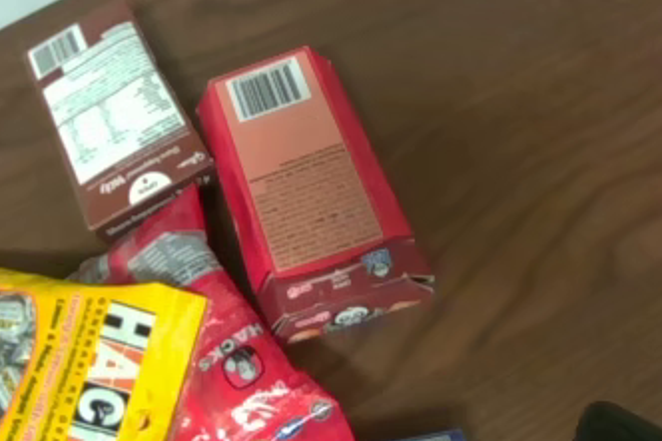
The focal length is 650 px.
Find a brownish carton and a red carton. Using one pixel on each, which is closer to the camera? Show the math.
Brownish carton: pixel (116, 116), depth ≈ 37.5 cm
Red carton: pixel (304, 192), depth ≈ 31.3 cm
Compare the depths: 31.3 < 37.5
Closer: red carton
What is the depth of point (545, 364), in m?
0.29
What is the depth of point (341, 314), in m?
0.30
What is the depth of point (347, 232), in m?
0.30
